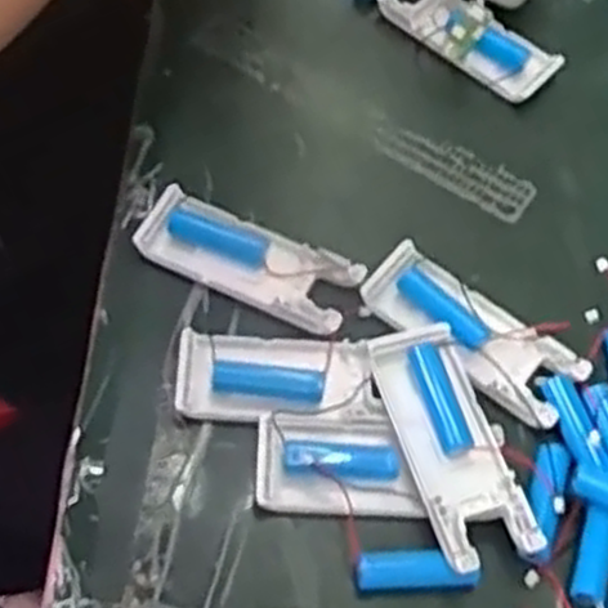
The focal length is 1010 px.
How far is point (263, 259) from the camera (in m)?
0.480
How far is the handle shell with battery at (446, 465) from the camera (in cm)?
43.9
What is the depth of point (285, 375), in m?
0.452
